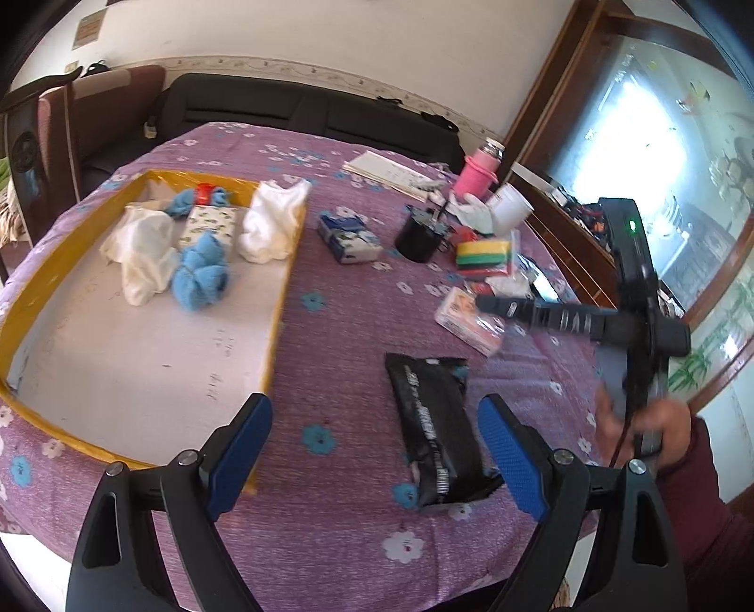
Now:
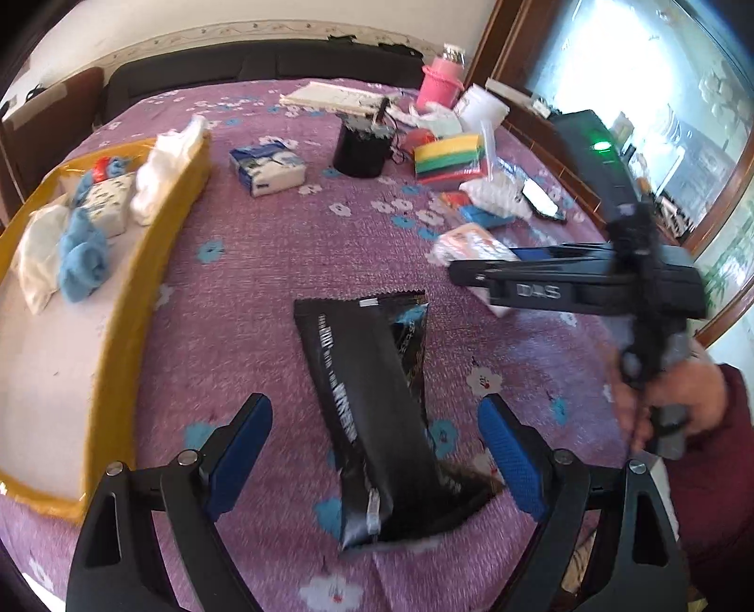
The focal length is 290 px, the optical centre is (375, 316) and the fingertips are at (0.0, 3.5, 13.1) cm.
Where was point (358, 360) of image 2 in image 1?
[435, 395]
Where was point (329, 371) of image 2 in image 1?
[415, 399]
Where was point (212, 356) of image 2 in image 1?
[323, 380]
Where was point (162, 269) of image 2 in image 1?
[282, 307]
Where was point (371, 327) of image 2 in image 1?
[440, 376]
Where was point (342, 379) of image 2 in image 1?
[426, 404]
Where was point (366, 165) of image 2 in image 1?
[422, 252]
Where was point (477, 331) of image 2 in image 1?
[493, 390]
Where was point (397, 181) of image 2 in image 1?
[442, 268]
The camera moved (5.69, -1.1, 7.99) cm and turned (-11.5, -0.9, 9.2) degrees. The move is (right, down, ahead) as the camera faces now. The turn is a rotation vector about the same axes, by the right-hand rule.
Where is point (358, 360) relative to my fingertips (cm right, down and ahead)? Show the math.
Match in image 1: (435, 395)
Lens distortion: small
With the camera's turn undone = (435, 395) rotated by (11.5, 0.9, -9.2) degrees = (445, 325)
Parallax in x = 445 - 358 = 87 px
Pixels from centre = 445 - 375 = 70 px
Depth = (focal length * move right - pixels from centre * move ahead) / parallax = (290 * 5.69 - 70 * 7.99) / 87 = (1650.1 - 559.3) / 87 = 1090.8 / 87 = 12.5 cm
Right of the camera = (x - centre x) * depth / focal length = (358 - 375) * 12.5 / 290 = -0.7 cm
Down from the camera = (y - centre y) * depth / focal length = (360 - 316) * 12.5 / 290 = 1.9 cm
Offset = (right, down, depth) - fingertips = (-0.7, 1.9, 12.5) - (0.0, 3.5, 13.1) = (-0.7, -1.6, -0.6) cm
Between the fingers? maybe
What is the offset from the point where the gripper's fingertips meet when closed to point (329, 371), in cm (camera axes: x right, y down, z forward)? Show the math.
Match in image 1: (415, 399)
Lens distortion: small
With the camera's turn undone = (415, 399) rotated by (11.5, 0.9, -9.2) degrees = (426, 332)
Parallax in x = 426 - 329 = 97 px
Pixels from centre = 426 - 375 = 51 px
Depth = (focal length * move right - pixels from centre * move ahead) / parallax = (290 * 5.69 - 51 * 7.99) / 97 = (1650.1 - 407.49) / 97 = 1242.61 / 97 = 12.8 cm
Right of the camera = (x - centre x) * depth / focal length = (329 - 375) * 12.8 / 290 = -2.0 cm
Down from the camera = (y - centre y) * depth / focal length = (371 - 316) * 12.8 / 290 = 2.4 cm
Offset = (right, down, depth) - fingertips = (-2.0, 2.4, 12.8) - (0.0, 3.5, 13.1) = (-2.0, -1.1, -0.3) cm
Between the fingers? maybe
